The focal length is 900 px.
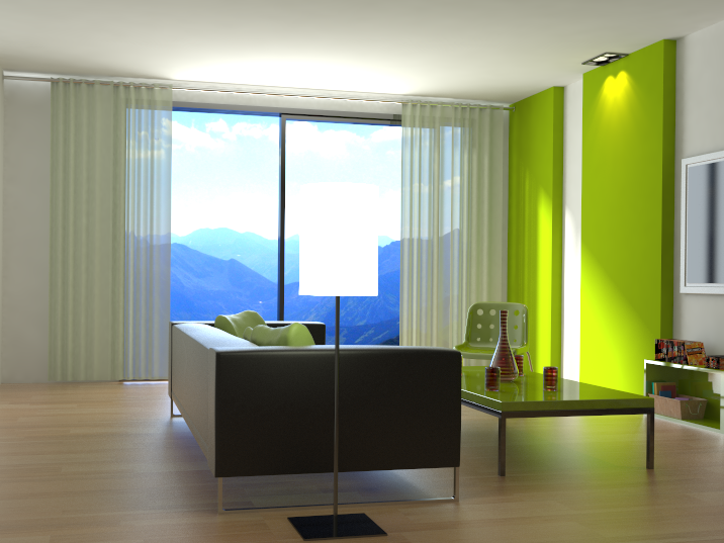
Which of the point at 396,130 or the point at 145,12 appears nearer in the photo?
the point at 145,12

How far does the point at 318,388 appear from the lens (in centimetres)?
349

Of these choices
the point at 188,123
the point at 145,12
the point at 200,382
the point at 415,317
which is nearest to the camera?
the point at 200,382

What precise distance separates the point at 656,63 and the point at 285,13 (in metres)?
2.70

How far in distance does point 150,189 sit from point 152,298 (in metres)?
0.95

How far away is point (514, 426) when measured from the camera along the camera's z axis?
223 inches

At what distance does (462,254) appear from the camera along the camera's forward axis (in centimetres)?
858

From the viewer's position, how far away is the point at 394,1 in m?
5.59

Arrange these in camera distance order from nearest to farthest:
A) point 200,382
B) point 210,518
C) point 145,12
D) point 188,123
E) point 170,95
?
point 210,518 → point 200,382 → point 145,12 → point 170,95 → point 188,123

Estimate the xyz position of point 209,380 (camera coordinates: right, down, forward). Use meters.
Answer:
(-0.61, 0.44, 3.59)

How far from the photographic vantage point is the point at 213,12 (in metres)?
5.82

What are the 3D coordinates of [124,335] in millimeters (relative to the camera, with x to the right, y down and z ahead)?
(-2054, 552, 7695)

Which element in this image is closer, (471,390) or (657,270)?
(471,390)

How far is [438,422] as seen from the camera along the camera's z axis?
364 centimetres

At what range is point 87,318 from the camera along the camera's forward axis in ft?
24.9

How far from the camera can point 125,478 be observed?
13.1 feet

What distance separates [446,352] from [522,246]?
5024 mm

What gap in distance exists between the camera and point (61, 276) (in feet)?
24.7

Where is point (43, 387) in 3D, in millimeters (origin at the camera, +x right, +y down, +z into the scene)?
(-2606, 953, 7253)

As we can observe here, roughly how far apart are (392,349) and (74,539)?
139 cm

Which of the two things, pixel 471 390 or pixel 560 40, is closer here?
pixel 471 390

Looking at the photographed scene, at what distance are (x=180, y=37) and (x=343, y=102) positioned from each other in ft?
7.35

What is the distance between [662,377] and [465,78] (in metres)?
3.01
